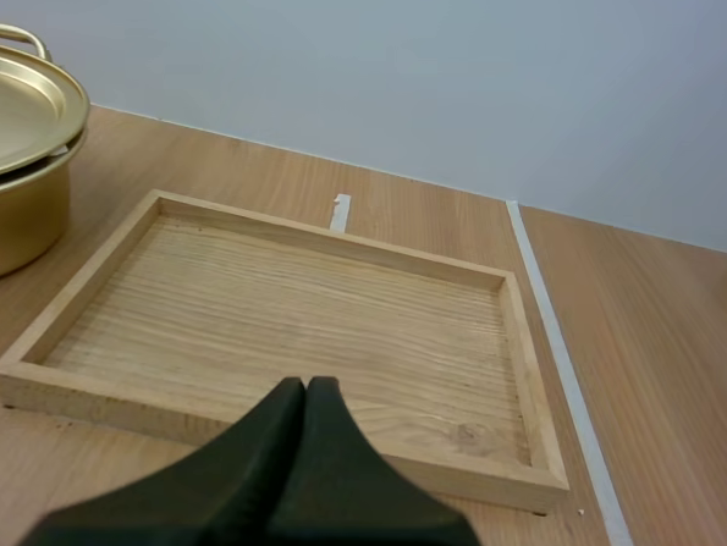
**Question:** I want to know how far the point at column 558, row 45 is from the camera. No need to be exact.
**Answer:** Its depth is about 38 cm.

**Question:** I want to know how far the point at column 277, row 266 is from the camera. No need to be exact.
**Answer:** Its depth is about 31 cm.

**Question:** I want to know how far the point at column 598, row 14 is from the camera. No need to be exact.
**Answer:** Its depth is about 37 cm.

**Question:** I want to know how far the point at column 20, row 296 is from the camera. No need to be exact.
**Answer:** Its depth is about 26 cm.

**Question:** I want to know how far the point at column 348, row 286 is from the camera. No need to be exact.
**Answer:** Its depth is about 31 cm.

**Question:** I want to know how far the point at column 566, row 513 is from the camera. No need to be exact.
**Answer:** Its depth is about 23 cm.

